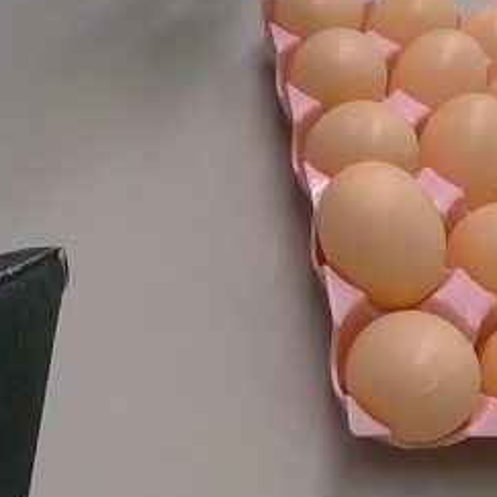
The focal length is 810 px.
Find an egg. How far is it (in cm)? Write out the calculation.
Pixel: (412, 367)
Opposite edges: (367, 326), (464, 423)
Span in pixels = √((464 - 367)² + (423 - 326)²) = 137 px
Real span ≈ 3.9 cm
Distance from the camera = focal length × real span / span in pixels = 810 × 3.9 / 137 = 23.1 cm
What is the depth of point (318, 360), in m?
0.27
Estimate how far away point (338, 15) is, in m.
0.36
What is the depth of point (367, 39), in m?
0.33
